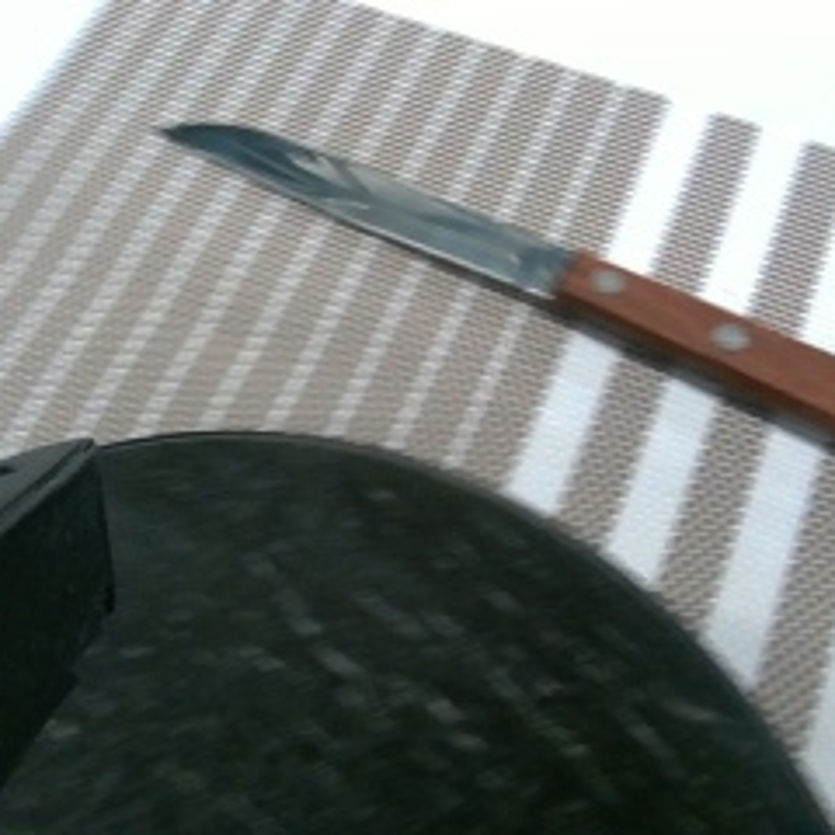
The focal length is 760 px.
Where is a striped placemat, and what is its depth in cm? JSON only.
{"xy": [126, 300], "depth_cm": 17.0}
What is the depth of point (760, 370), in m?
0.150
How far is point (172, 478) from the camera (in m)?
0.132
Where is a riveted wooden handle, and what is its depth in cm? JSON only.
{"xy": [808, 384], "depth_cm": 14.9}
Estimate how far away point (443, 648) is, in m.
0.125
